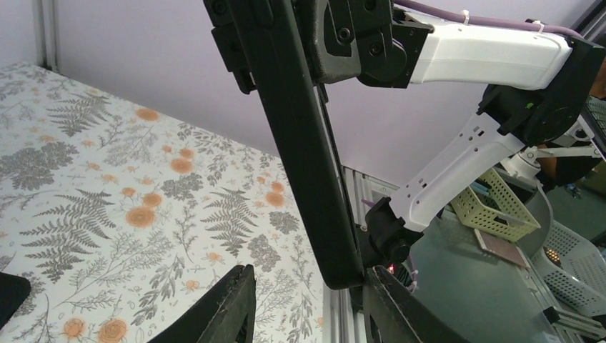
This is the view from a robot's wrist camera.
Guess how far point (106, 238) is from the lens. Use centimetres. -> About 43.6 cm
For point (548, 316) and point (389, 209), whose distance to the camera is larger? -> Point (548, 316)
Depth-wise, which is further back, point (346, 166) or point (504, 54)? -> Point (346, 166)
